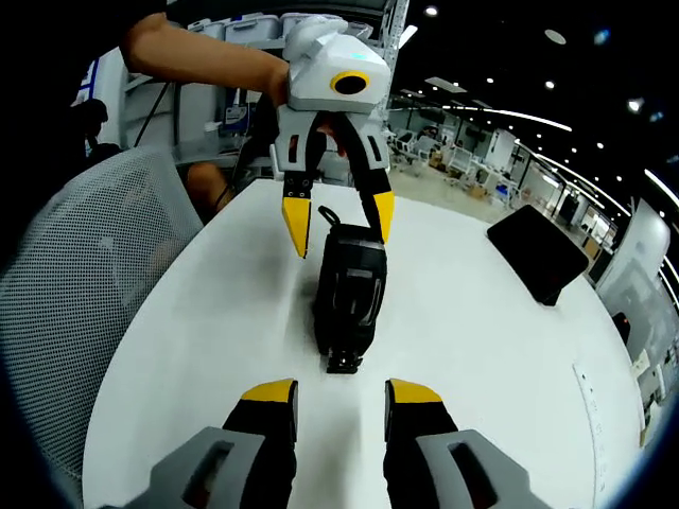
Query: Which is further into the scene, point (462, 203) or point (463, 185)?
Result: point (463, 185)
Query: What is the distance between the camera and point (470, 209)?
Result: 2.8 metres
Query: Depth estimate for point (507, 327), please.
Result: 0.2 metres
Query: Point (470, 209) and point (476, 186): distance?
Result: 1.1 metres
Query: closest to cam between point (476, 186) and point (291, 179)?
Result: point (291, 179)
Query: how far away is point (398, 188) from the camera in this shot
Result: 2.8 metres
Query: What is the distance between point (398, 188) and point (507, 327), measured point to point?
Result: 2.9 metres
